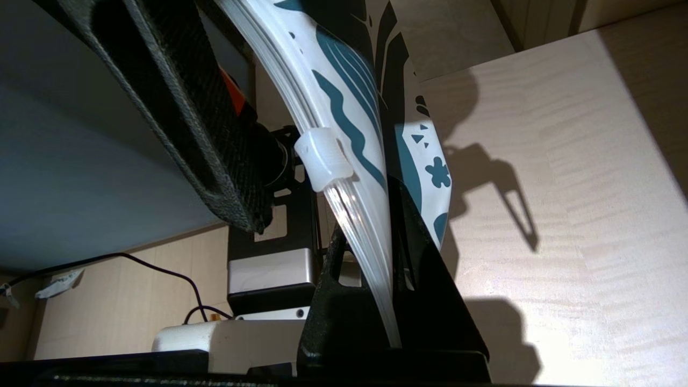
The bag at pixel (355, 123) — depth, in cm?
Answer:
~7.7 cm
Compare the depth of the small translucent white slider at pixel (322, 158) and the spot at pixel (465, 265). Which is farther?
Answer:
the spot at pixel (465, 265)
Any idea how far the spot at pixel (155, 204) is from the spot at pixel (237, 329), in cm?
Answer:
~108.5 cm
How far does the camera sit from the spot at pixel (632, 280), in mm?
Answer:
~256 mm
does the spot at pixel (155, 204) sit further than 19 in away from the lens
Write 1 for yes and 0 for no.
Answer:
1
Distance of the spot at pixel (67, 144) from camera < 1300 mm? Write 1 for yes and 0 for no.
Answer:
1
